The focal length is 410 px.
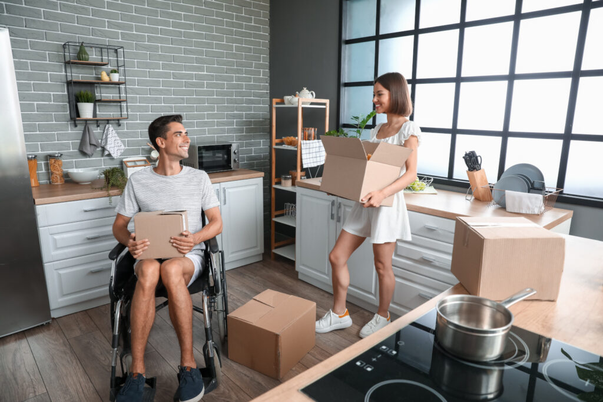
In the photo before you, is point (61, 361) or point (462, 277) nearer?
point (462, 277)

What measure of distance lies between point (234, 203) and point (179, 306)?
64.8 inches

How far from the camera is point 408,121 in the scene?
226 cm

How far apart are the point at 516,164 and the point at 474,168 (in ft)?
0.79

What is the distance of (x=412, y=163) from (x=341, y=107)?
184 centimetres

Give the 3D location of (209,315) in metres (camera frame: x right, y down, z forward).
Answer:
(-0.48, 0.59, 2.14)

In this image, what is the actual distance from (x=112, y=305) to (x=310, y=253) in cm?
160

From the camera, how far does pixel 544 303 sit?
1.09m

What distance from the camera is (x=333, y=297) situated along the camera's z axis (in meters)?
3.16

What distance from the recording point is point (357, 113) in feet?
12.6

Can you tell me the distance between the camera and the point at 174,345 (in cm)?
251

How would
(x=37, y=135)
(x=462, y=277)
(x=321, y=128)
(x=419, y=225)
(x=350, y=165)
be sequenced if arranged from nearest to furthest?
1. (x=462, y=277)
2. (x=350, y=165)
3. (x=419, y=225)
4. (x=37, y=135)
5. (x=321, y=128)

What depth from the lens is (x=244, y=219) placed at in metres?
3.70

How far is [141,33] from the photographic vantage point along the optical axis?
3.45m

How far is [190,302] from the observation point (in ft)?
6.86

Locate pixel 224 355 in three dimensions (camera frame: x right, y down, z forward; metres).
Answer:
(-0.45, 0.90, 2.40)

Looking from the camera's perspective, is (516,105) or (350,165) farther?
(516,105)

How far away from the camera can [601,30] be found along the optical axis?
2.37 metres

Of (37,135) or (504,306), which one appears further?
(37,135)

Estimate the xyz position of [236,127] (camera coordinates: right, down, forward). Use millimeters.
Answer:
(-660, -747, 4172)

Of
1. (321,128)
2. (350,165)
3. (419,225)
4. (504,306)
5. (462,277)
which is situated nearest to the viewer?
(504,306)

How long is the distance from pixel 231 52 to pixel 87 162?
5.62 feet

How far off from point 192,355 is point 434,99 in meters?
2.56
